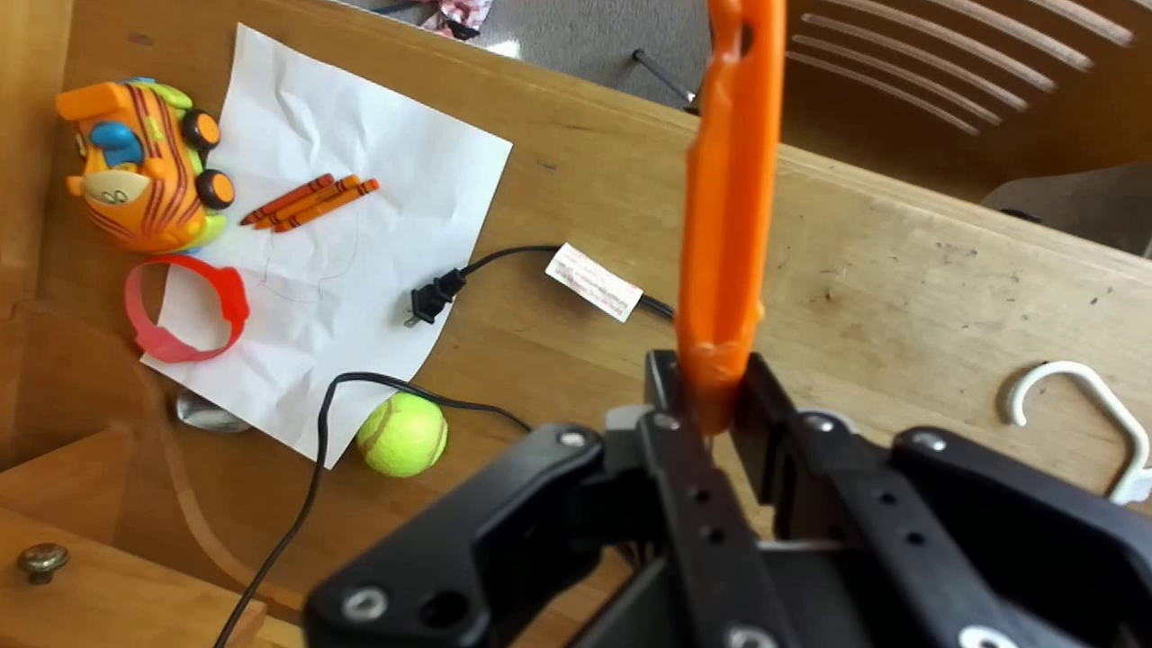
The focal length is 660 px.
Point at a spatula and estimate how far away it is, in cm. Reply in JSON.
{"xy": [732, 197], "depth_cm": 13.4}
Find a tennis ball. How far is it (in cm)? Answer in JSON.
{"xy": [402, 435], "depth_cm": 46.2}
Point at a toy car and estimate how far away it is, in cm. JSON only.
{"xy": [145, 166], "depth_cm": 44.2}
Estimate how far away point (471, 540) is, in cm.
9.4
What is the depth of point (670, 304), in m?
0.481
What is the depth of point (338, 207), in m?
0.486
